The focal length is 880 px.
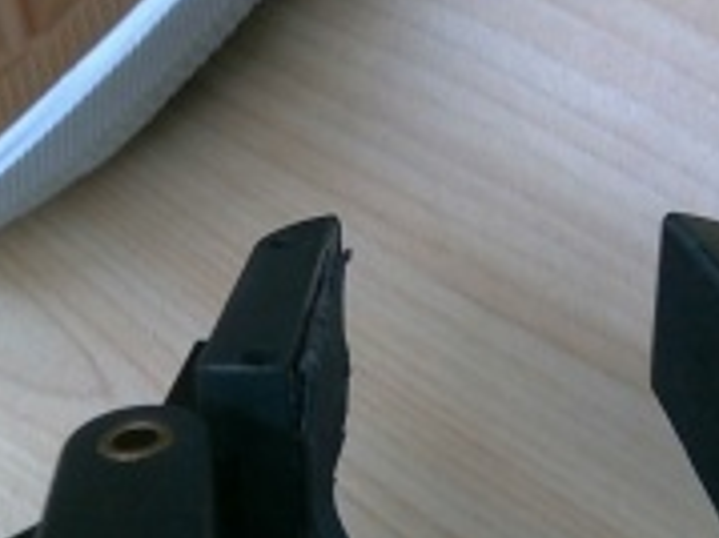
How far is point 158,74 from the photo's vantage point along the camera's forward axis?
0.143 m

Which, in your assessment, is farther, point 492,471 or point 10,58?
point 492,471

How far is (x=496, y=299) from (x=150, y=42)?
81 mm

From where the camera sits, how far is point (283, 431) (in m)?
0.076

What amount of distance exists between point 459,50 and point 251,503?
0.128 metres

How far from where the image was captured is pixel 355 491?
0.553 ft

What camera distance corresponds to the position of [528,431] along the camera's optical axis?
168 millimetres

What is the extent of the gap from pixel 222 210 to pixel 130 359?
0.034m

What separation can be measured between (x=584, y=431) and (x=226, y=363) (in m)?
0.109

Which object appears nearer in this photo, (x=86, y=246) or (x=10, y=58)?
(x=10, y=58)

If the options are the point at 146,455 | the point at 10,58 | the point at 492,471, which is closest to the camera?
the point at 146,455

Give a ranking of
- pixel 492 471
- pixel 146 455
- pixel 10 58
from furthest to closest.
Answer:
pixel 492 471
pixel 10 58
pixel 146 455

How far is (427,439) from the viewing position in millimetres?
169

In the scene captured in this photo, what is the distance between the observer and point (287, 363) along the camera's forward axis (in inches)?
3.00

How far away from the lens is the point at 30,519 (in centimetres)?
17.2

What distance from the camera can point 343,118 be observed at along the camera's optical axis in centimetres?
18.2

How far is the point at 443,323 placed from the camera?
0.173 metres

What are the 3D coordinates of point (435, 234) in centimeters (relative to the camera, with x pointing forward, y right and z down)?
(17.6, 1.6, -0.7)

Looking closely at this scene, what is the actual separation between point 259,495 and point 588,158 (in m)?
0.121

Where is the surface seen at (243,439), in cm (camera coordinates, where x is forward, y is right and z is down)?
(7.7, -1.0, 1.5)

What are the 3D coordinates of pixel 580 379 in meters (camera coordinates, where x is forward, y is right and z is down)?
(0.169, 0.043, 0.021)

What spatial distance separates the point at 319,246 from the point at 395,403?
0.247 ft
